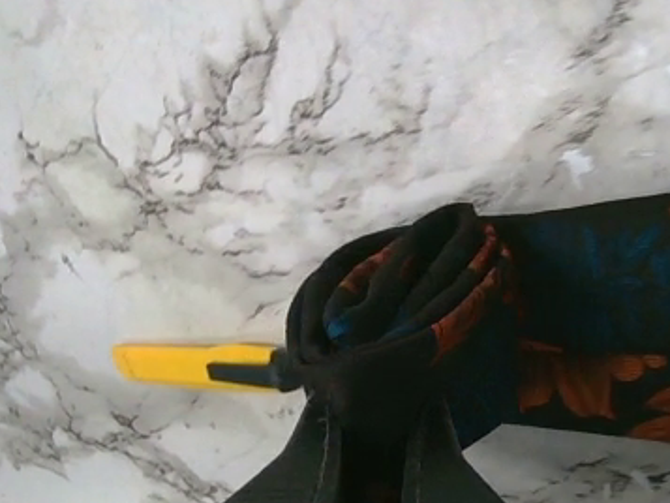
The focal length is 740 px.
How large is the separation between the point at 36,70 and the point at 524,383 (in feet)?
0.758

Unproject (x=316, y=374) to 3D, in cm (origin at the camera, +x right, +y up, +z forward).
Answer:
(-0.3, -2.1, 12.8)

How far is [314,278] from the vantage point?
0.153m

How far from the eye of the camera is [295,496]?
0.090m

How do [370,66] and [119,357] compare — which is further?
[119,357]

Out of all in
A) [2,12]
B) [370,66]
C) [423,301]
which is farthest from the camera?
[2,12]

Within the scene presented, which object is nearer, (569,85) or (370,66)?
(569,85)

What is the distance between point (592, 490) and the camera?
0.570ft

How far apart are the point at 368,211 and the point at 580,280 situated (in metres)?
0.070

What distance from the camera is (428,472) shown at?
0.321 feet

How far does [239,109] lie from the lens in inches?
9.27

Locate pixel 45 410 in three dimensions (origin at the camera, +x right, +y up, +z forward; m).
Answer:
(-0.130, -0.072, 0.342)

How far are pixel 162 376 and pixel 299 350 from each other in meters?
0.145

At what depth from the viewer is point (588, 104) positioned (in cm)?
16.3

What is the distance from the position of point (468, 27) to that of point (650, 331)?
0.085m

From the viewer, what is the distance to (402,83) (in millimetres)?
195

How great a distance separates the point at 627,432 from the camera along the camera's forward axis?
0.518 feet

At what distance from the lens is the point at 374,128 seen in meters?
0.203

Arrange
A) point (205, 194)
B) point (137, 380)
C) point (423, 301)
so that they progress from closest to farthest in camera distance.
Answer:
1. point (423, 301)
2. point (205, 194)
3. point (137, 380)

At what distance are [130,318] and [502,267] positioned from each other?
0.600ft

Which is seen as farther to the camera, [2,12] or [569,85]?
[2,12]

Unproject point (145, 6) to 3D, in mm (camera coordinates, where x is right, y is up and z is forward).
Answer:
(-61, 80, 257)

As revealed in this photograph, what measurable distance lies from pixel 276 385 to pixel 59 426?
0.516 ft
